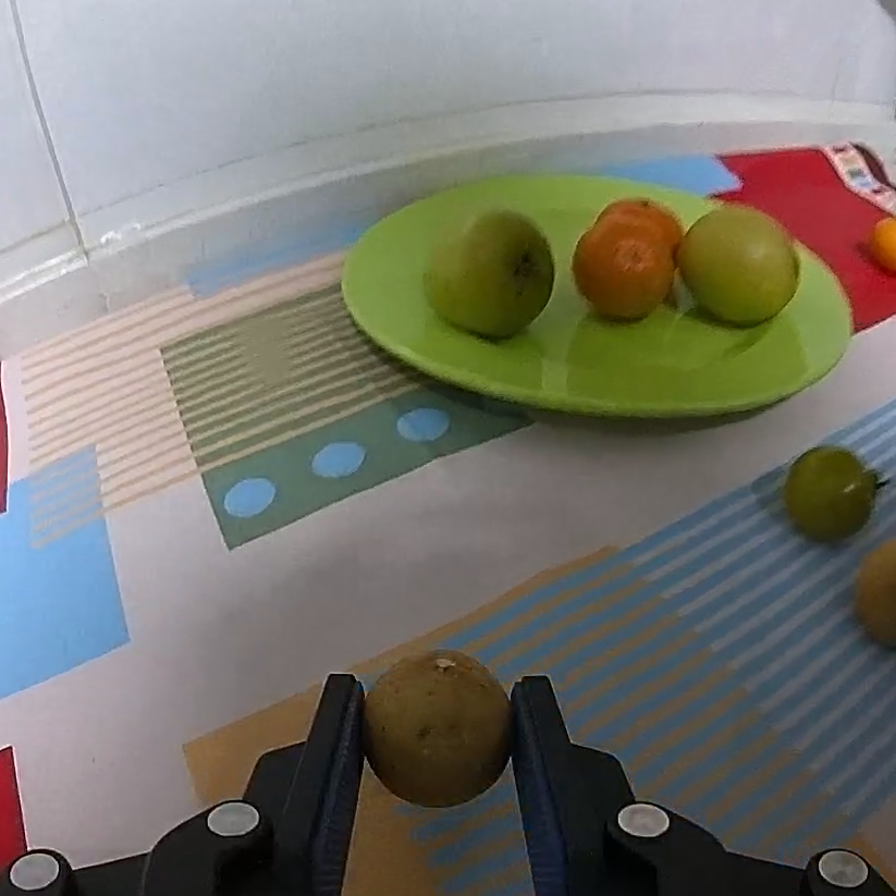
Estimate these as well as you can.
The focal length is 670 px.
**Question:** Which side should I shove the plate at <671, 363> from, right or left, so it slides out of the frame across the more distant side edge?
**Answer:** right

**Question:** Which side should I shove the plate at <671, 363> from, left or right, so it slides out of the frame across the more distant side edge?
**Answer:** right

